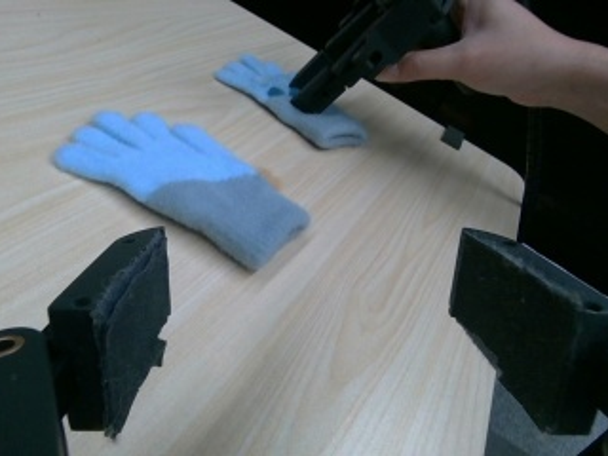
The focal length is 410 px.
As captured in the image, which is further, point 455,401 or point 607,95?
point 607,95

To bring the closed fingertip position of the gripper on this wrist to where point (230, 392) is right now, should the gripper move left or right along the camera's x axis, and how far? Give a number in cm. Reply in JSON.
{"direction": "left", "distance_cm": 3.0}

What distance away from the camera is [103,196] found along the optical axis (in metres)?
0.201

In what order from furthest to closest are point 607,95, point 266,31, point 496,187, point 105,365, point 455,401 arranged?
point 266,31 → point 496,187 → point 607,95 → point 455,401 → point 105,365

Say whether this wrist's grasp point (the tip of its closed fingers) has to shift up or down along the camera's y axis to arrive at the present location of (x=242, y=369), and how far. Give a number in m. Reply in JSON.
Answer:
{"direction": "down", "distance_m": 0.050}

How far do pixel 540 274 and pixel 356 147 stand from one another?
0.909 feet

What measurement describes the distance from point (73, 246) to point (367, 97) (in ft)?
1.108

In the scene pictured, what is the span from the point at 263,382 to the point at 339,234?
0.365 feet

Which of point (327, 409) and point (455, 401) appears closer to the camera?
point (327, 409)

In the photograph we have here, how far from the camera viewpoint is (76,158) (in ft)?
0.668

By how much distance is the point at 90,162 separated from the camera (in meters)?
0.204

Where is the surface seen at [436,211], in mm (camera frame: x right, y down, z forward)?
(98, -12, 317)

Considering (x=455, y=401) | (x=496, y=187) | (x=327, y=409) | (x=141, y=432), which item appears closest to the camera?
(x=141, y=432)

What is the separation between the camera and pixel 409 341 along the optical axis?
0.211 meters

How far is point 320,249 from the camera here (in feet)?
0.773

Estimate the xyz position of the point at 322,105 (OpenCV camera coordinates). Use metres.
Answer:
(0.014, -0.096, 0.324)

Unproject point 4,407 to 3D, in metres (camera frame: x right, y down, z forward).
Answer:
(-0.038, 0.023, 0.049)

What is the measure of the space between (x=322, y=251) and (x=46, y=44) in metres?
0.243

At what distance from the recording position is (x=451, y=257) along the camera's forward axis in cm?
28.0

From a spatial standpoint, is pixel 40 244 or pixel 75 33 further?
pixel 75 33

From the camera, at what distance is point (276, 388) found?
0.165 metres

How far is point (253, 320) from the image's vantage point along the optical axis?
184 millimetres

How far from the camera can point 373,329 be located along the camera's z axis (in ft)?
0.681

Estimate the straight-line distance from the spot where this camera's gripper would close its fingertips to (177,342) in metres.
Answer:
0.081

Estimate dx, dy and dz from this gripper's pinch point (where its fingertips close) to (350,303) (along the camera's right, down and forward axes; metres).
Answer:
(0.022, 0.031, 0.101)

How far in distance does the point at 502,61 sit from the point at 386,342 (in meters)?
0.209

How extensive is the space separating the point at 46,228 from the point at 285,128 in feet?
0.635
